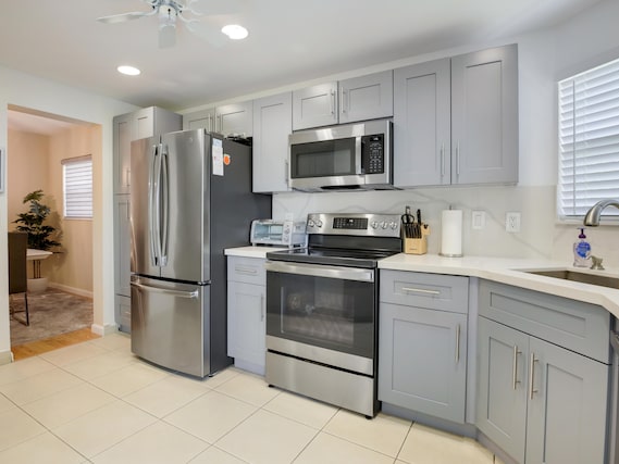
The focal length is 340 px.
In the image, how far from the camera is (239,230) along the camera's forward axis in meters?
2.73

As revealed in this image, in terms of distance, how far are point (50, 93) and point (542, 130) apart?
386 centimetres

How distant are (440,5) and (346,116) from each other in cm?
82

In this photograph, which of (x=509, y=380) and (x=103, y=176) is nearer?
(x=509, y=380)

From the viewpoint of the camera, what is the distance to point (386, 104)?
229 cm

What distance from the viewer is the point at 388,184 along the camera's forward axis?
225cm

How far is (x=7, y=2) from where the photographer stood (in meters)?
1.80

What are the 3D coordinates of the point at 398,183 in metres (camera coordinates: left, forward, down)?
(-0.59, 2.28, -0.33)

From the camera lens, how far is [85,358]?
2.74 metres

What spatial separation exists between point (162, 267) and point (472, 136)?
90.9 inches

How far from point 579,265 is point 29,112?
13.8 feet

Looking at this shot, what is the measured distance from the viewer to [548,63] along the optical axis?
2138 mm

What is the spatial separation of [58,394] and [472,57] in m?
3.40

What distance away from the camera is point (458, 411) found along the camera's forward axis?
182cm

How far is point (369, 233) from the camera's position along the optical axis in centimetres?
251

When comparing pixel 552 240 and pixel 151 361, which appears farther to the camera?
pixel 151 361

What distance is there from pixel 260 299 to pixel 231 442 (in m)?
0.93

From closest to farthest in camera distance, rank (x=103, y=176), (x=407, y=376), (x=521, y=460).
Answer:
(x=521, y=460) → (x=407, y=376) → (x=103, y=176)

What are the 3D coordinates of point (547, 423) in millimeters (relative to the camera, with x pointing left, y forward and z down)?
(-962, 1403, 776)

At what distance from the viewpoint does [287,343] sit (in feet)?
7.40

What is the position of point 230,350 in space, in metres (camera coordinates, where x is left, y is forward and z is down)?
(0.62, 2.58, 0.92)

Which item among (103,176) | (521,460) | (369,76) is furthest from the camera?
(103,176)

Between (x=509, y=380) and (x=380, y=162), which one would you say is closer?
(x=509, y=380)
